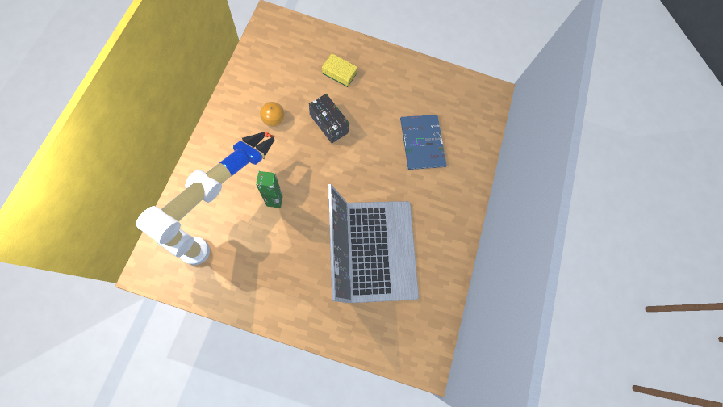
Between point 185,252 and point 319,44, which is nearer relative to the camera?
point 185,252

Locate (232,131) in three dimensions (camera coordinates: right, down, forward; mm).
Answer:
(-418, -235, 1280)

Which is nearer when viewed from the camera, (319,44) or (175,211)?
(175,211)

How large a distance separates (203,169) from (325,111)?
0.422m

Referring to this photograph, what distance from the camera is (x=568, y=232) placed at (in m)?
2.009

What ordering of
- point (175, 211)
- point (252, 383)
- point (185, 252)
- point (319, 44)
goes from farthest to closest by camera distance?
point (252, 383) > point (319, 44) > point (185, 252) > point (175, 211)

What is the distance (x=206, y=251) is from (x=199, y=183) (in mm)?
240

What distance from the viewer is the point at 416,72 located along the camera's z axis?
1.409 meters

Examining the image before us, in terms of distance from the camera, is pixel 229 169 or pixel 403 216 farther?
pixel 403 216

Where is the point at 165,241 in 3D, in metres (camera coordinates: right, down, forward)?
(-0.438, 0.086, 0.882)

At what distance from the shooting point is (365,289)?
116.1 cm

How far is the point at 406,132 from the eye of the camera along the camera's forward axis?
1.326m

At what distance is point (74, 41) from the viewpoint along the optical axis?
205.8 cm

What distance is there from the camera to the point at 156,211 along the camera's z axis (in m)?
0.865

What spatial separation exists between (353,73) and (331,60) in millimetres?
88

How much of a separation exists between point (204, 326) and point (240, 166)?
3.241 ft

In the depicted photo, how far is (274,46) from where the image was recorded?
1.386 m

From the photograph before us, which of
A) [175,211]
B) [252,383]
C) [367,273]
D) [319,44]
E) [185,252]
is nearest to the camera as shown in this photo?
[175,211]

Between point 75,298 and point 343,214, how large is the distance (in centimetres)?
135.9

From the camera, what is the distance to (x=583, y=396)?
1786 millimetres

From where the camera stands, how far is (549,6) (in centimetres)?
242.5

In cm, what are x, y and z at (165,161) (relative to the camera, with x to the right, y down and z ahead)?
(-72.4, -15.6, 145.2)

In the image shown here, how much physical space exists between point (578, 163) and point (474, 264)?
1.291 m
